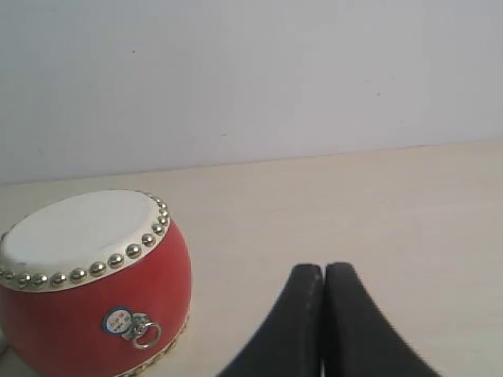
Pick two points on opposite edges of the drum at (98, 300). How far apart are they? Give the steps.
Actual size ≈ 14.3 cm
Opposite edges: (59, 202), (129, 376)
Apparent size = √((129 − 59)² + (376 − 202)²) = 188 px
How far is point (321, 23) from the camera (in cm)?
63.5
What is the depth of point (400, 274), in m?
0.463
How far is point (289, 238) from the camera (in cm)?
53.0
